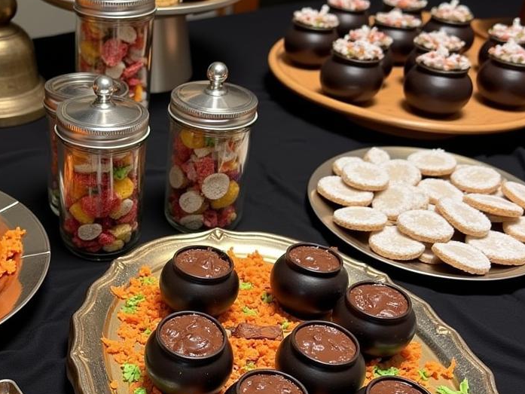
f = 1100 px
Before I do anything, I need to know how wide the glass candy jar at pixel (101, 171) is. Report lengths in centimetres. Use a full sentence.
The real-world width of the glass candy jar at pixel (101, 171) is close to 7.0 centimetres.
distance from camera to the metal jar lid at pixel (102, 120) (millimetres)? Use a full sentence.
The metal jar lid at pixel (102, 120) has a depth from the camera of 890 millimetres.
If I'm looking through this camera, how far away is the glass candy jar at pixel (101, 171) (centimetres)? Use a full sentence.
The glass candy jar at pixel (101, 171) is at a depth of 91.9 centimetres.
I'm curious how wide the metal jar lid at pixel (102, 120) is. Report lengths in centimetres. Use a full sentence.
The real-world width of the metal jar lid at pixel (102, 120) is close to 7.6 centimetres.
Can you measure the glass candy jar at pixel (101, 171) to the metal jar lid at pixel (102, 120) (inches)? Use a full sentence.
The vector from the glass candy jar at pixel (101, 171) to the metal jar lid at pixel (102, 120) has a length of 1.9 inches.
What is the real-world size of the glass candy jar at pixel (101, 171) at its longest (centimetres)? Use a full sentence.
The estimated length of the glass candy jar at pixel (101, 171) is 15.5 centimetres.
